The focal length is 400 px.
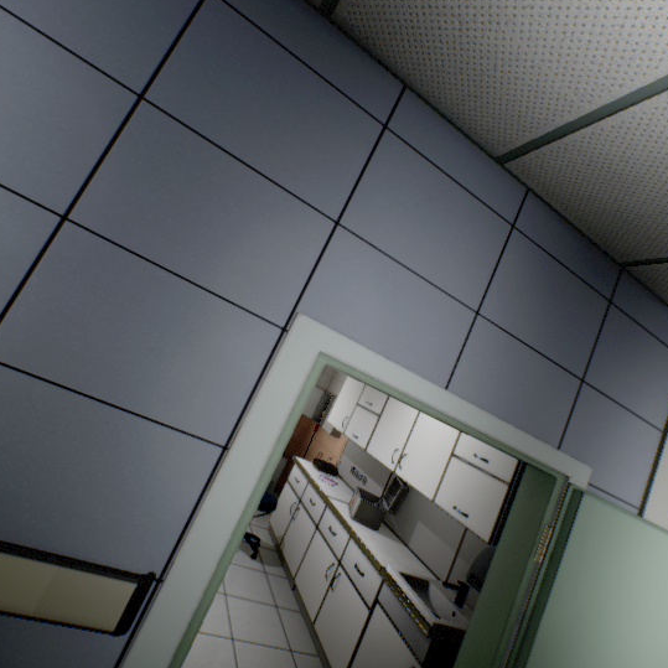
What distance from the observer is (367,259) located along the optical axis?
1670 millimetres

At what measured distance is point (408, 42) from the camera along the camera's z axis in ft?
4.79

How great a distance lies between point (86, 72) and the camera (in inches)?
49.9

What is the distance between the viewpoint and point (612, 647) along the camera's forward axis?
2.13 metres

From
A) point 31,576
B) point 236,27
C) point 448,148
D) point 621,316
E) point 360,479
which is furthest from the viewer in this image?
point 360,479

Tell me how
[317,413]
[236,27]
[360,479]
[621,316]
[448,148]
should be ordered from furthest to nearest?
1. [317,413]
2. [360,479]
3. [621,316]
4. [448,148]
5. [236,27]

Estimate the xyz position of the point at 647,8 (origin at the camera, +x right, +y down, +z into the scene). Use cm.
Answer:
(86, -90, 103)

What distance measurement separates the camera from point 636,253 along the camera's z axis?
204cm

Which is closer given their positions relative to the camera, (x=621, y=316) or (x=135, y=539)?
(x=135, y=539)

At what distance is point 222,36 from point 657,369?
9.53ft

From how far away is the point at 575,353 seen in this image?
215 centimetres

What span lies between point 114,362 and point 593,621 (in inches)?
102

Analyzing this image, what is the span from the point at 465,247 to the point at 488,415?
81cm

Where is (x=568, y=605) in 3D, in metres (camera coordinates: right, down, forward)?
(1.17, 1.35, 2.04)

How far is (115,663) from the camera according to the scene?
142cm

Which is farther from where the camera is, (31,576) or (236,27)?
(236,27)

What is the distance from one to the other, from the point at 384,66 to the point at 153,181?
42.6 inches

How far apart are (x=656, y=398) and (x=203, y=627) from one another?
347 centimetres

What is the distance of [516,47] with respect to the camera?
51.0 inches

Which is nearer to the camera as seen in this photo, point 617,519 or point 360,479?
point 617,519

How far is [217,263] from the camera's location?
1453mm

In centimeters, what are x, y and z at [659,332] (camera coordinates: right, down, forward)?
(200, -1, 241)

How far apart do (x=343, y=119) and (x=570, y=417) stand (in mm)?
1907
